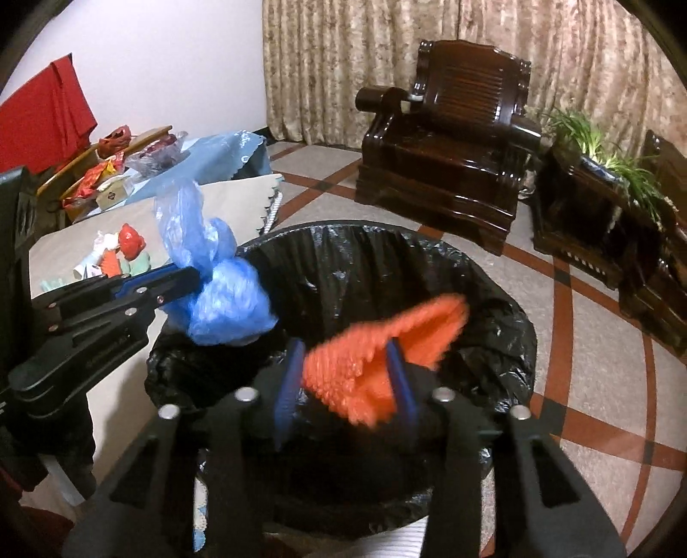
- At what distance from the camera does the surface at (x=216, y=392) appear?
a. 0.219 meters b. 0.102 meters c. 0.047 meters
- a
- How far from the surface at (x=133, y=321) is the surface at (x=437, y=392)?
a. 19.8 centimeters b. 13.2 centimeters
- b
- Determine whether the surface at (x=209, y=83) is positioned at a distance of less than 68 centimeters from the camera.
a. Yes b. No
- b
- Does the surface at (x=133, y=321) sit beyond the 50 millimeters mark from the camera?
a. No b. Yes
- b
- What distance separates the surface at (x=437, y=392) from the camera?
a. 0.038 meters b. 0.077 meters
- b
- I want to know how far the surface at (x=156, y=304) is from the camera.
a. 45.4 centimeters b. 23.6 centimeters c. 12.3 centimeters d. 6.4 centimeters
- c
